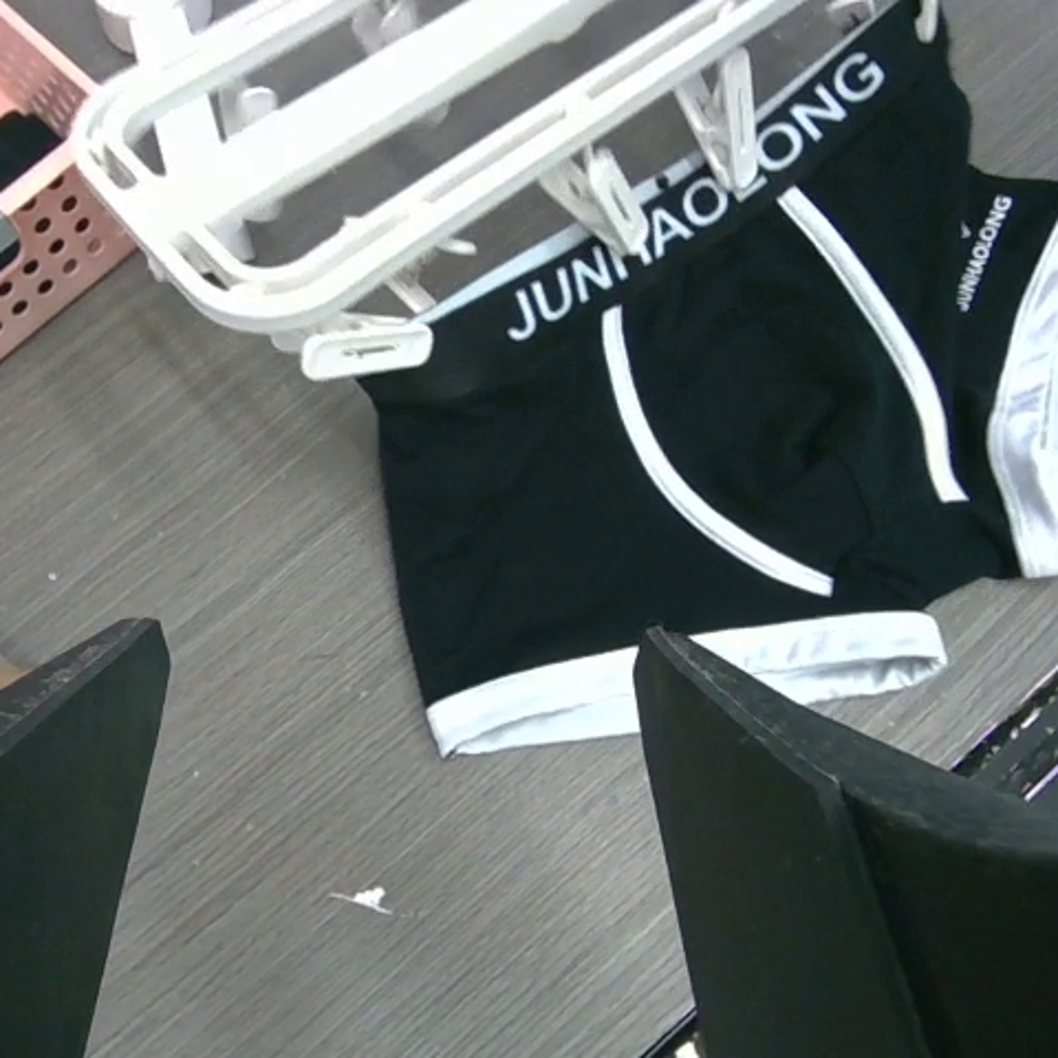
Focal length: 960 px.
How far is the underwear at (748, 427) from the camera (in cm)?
37.1
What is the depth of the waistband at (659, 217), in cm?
38.9
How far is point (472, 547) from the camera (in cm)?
38.5
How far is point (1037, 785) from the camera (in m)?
0.34
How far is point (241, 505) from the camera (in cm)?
40.7
